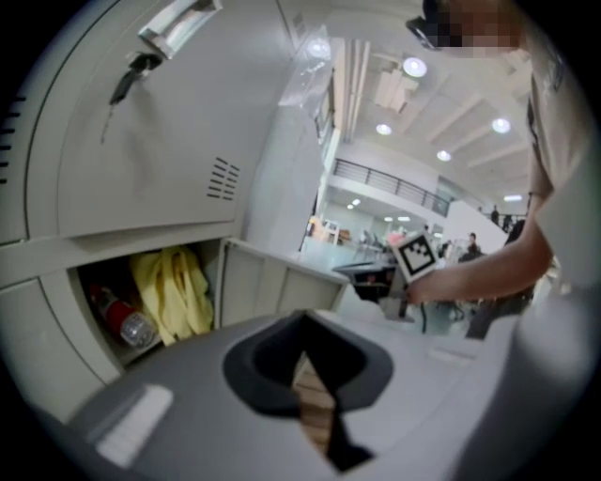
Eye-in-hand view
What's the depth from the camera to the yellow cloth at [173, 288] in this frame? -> 235 mm.
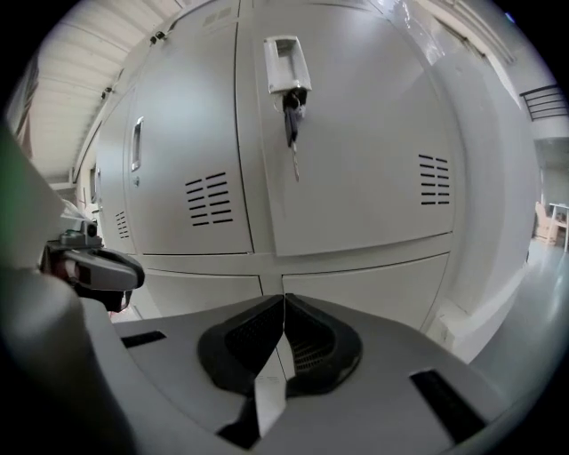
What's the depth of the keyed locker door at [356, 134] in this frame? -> 108 mm.
